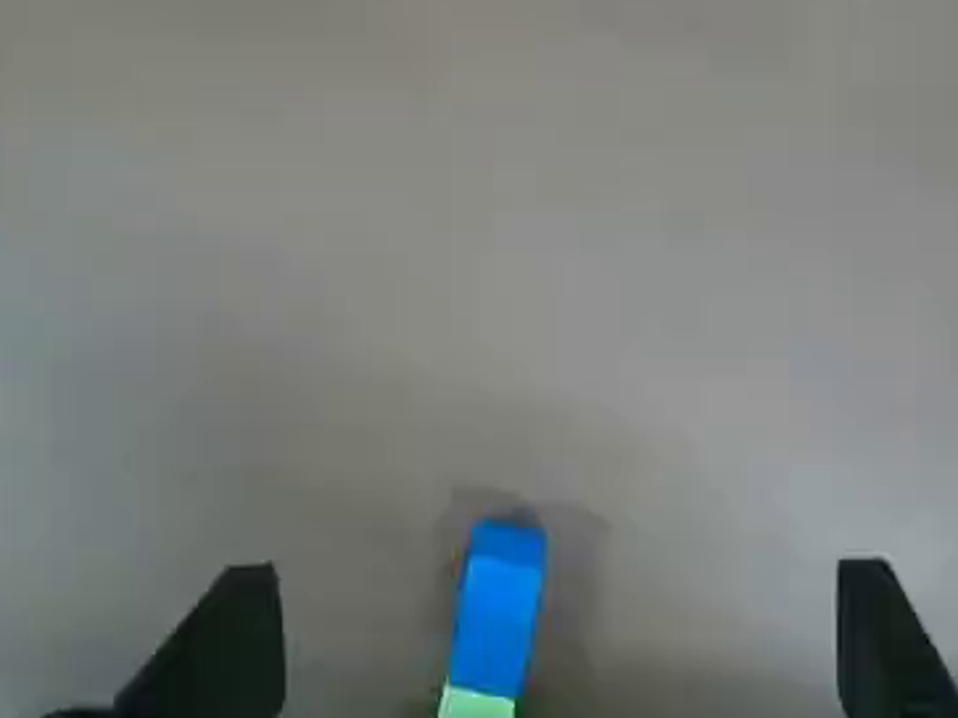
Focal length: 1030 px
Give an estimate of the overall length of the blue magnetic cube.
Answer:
4.3 centimeters
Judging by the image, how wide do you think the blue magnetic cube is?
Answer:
1.9 centimeters
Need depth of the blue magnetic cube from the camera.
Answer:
25.5 centimeters
